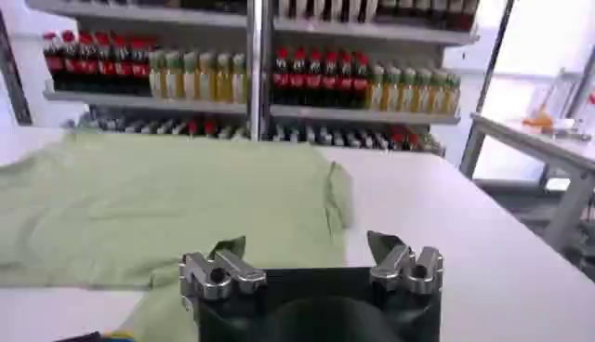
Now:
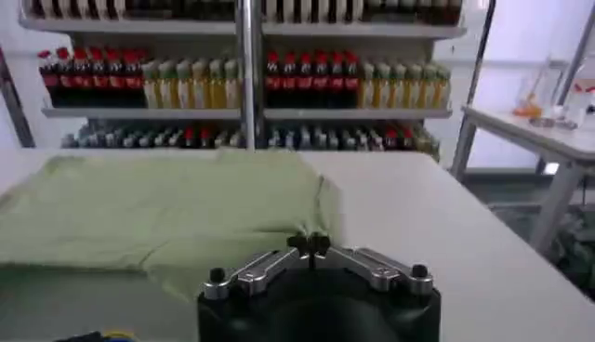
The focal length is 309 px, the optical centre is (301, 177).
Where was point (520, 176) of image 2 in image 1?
[524, 189]
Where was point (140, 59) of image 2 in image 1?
[147, 47]
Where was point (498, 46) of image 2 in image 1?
[511, 56]
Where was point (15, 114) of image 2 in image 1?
[15, 95]
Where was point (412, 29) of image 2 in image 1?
[425, 32]
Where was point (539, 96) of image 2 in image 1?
[551, 107]
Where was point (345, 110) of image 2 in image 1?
[352, 110]
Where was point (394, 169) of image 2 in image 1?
[406, 170]
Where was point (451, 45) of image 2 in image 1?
[462, 51]
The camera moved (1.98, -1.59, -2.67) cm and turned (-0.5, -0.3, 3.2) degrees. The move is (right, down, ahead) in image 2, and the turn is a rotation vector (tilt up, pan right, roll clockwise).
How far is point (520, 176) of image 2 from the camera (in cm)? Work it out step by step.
Same point in image 1: (524, 189)
Lens distortion: small
Corrected for the turn = (524, 189) rotated by (0.5, 0.3, -3.2) degrees = (527, 174)
Parallax in x = 527 - 520 = 7 px, too small to triangulate
Depth ~ 238.5 cm
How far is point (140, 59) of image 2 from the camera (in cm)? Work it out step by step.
Same point in image 1: (147, 47)
Lens distortion: small
Corrected for the turn = (147, 47) rotated by (0.5, 0.3, -3.2) degrees = (141, 53)
Parallax in y = 53 - 59 = -6 px, too small to triangulate
Depth ~ 139.3 cm
